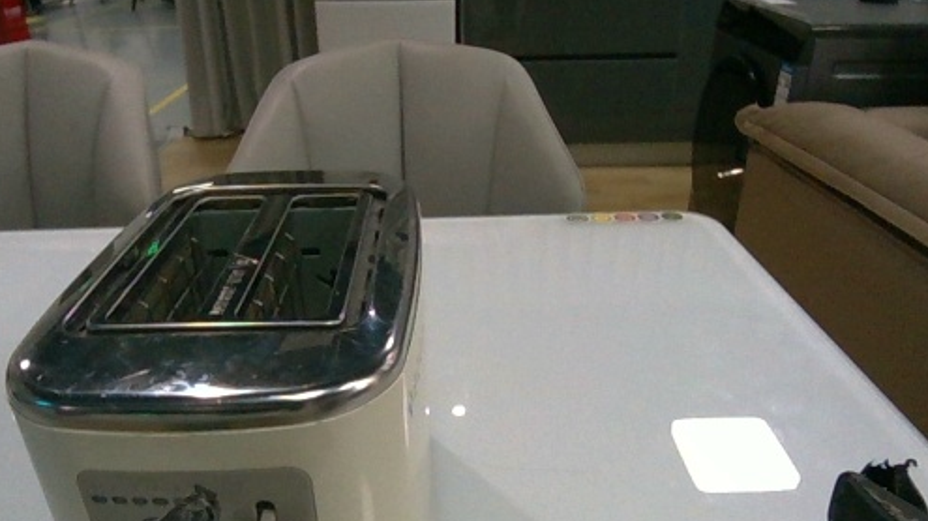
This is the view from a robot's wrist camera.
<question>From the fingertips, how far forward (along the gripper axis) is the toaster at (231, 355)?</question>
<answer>0.152 m</answer>
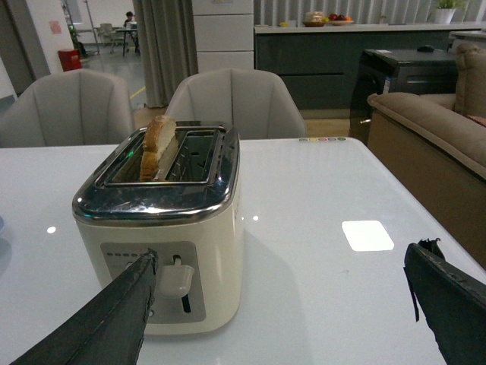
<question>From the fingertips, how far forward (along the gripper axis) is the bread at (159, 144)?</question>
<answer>0.236 m</answer>
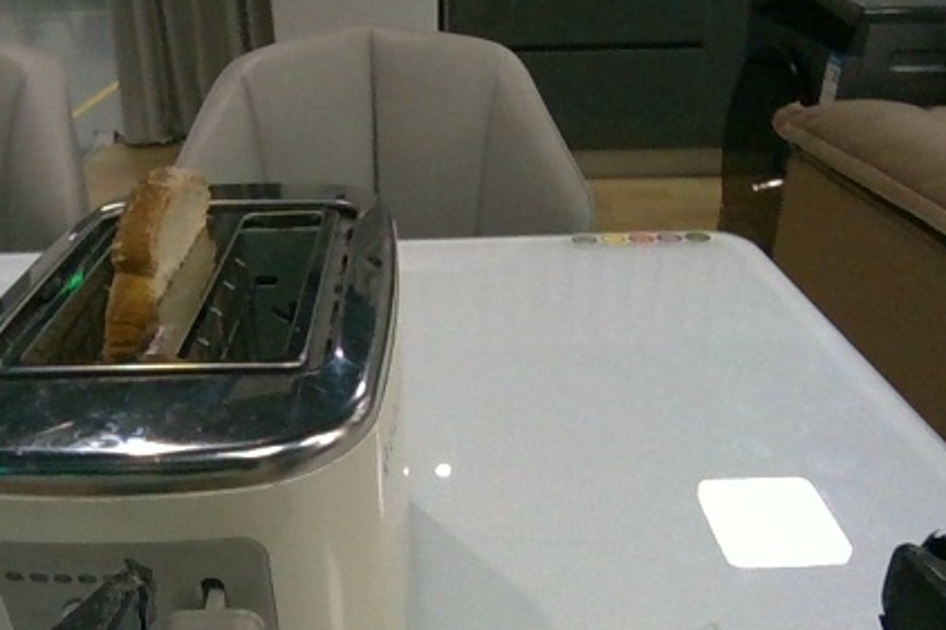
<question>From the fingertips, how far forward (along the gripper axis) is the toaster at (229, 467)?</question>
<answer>0.127 m</answer>
